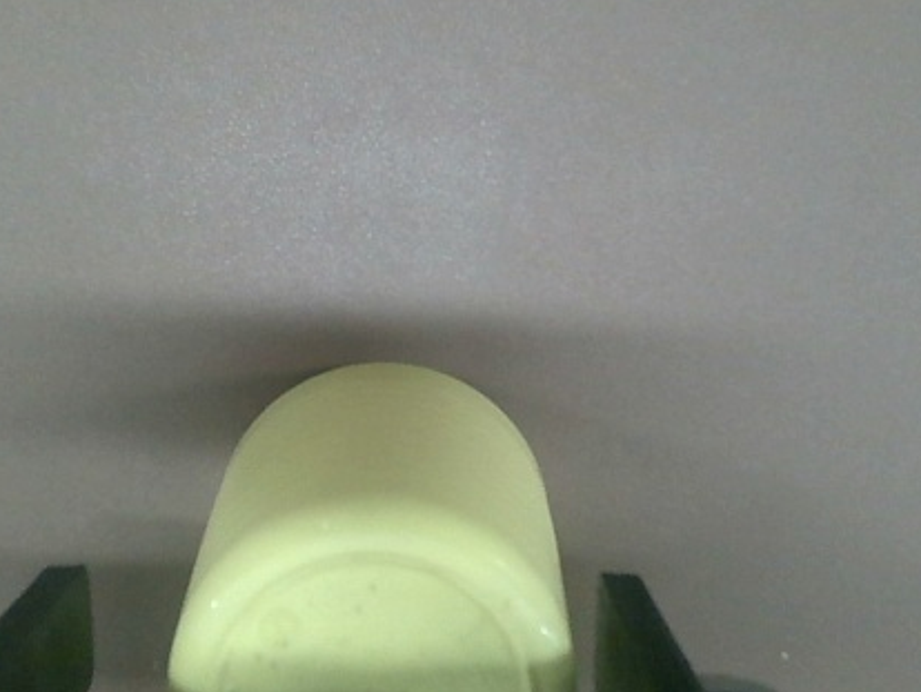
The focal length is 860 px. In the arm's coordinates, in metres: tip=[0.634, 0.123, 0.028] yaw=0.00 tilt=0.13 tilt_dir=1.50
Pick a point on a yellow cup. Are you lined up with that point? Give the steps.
Yellow cup: pixel (370, 599)
Going straight down, the gripper lands at: (351, 595)
Error right in the picture ≈ 0.006 m
Error up in the picture ≈ 0.017 m
Picture right, in the arm's axes = (cos(yaw), sin(yaw)) = (cos(0.00), sin(0.00)) = (1.000, 0.000)
Picture up, in the arm's axes = (-sin(yaw), cos(yaw)) = (0.000, 1.000)
Move = error right * picture right + error up * picture up = 0.006 * (1.000, 0.000) + 0.017 * (0.000, 1.000) = (0.006, 0.017) m
New position = tip + move = (0.634, 0.123) + (0.006, 0.017) = (0.640, 0.140) m
Length of the move = sqrt(0.006^2 + 0.017^2) = 0.018 m
Lined up (within 0.02 m)? 0.018 < 0.02, so yes
